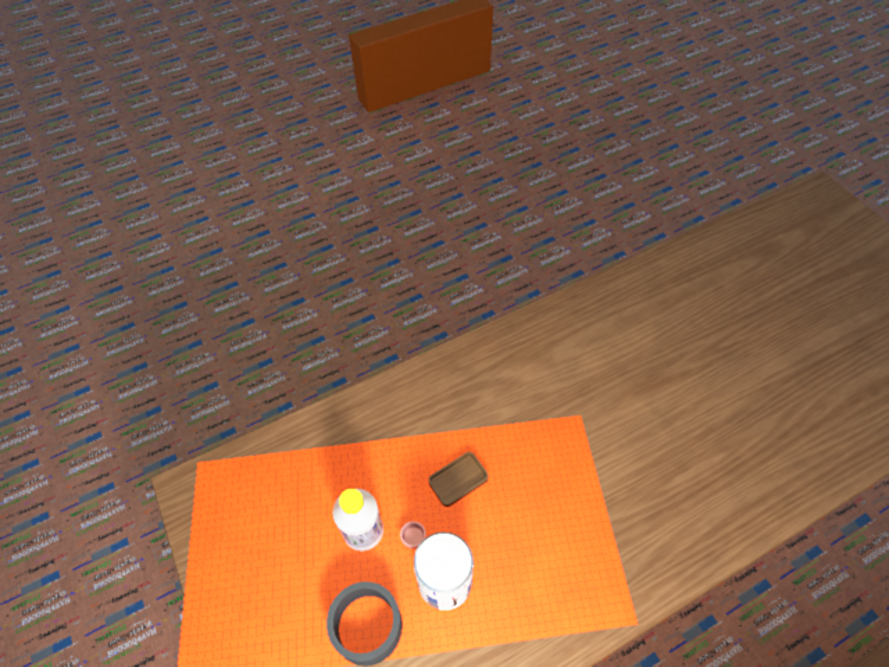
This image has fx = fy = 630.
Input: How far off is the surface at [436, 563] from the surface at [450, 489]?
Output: 171mm
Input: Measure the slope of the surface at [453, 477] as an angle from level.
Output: 1 degree
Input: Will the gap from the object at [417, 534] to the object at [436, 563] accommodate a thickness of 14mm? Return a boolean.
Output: true
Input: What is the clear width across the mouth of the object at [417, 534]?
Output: 31mm
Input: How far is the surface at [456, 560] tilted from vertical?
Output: 90 degrees
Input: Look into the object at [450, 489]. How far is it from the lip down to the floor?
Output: 8mm
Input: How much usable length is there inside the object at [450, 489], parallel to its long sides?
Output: 75mm
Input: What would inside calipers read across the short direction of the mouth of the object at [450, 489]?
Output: 46mm
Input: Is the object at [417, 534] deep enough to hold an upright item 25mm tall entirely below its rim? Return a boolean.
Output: false
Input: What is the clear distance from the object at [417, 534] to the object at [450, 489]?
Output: 45mm
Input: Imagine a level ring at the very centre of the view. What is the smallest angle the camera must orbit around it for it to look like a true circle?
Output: 34 degrees
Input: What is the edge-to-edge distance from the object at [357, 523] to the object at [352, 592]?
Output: 53mm
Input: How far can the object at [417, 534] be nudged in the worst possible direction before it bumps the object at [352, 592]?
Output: 66mm
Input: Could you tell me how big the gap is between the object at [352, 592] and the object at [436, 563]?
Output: 34mm
